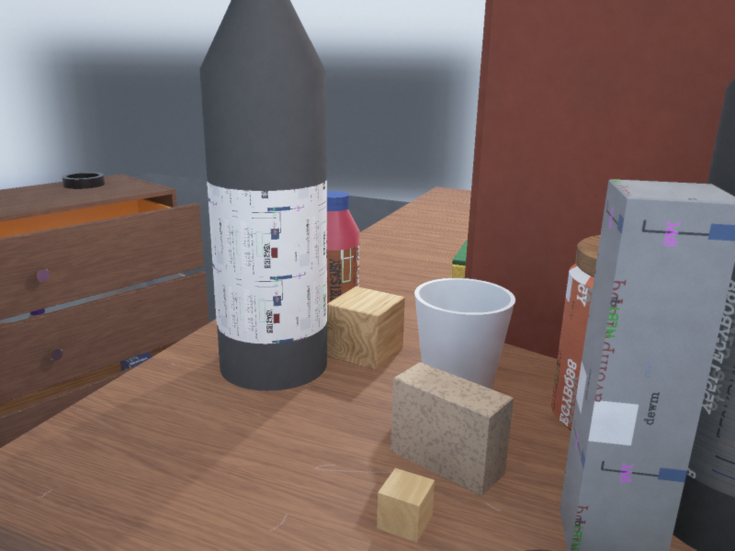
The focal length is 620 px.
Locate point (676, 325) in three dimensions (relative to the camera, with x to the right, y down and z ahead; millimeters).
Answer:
(134, 22, 272)

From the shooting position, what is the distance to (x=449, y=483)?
0.38m

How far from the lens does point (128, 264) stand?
1.37m

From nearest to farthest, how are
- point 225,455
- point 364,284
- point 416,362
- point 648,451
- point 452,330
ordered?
point 648,451, point 225,455, point 452,330, point 416,362, point 364,284

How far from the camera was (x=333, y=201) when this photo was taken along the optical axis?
58.0cm

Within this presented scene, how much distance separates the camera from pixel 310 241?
0.46 meters

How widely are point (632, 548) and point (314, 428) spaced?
0.686ft

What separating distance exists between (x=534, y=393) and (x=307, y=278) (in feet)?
0.64

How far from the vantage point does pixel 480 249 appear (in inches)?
21.88

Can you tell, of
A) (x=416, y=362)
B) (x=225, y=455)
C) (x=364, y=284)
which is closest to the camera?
(x=225, y=455)

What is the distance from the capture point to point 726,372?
0.30m

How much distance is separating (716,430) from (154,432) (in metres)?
0.34

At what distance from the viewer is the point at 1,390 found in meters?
1.23

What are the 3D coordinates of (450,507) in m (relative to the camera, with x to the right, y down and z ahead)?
(0.048, 0.133, 0.359)

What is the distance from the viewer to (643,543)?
1.018 ft

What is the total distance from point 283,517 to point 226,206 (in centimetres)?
21.0

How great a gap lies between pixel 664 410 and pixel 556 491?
0.11 meters

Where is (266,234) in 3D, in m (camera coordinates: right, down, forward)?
(-0.070, -0.029, 0.437)

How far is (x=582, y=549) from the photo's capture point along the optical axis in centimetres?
31.7

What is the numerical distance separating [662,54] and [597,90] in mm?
48

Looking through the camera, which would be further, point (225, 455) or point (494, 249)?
point (494, 249)

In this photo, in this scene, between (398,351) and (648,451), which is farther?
(398,351)

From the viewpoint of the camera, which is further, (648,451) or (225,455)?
(225,455)
